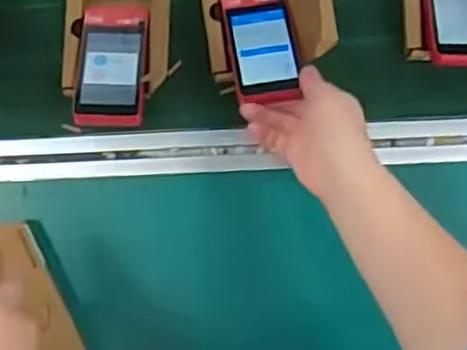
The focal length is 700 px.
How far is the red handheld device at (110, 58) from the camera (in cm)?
65.4
